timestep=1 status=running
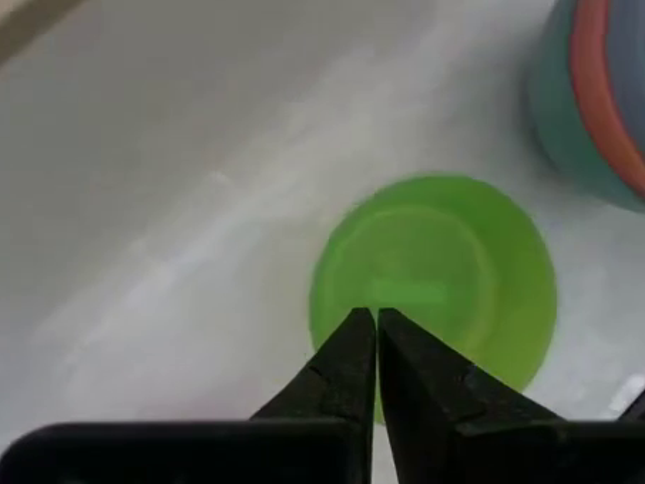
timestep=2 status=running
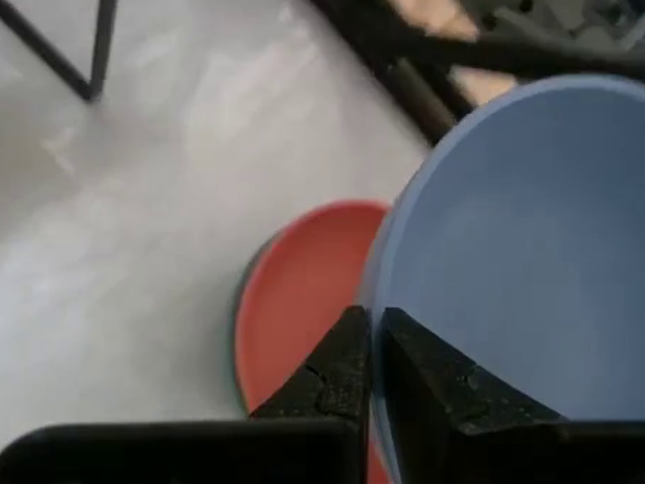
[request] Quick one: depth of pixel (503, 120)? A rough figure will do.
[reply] 125 millimeters
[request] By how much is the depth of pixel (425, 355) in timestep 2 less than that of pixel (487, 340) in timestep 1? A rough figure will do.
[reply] 190 millimeters
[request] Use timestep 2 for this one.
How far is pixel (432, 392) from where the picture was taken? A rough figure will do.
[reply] 66 millimeters
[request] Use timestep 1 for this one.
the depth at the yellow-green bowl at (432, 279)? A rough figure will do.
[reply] 265 millimeters
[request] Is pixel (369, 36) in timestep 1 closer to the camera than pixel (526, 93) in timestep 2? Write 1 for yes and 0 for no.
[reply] 0
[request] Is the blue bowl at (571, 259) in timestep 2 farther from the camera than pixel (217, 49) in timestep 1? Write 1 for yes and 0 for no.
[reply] 0
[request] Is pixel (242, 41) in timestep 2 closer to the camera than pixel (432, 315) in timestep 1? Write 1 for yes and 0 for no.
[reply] 0
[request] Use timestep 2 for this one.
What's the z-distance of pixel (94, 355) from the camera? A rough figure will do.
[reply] 258 millimeters
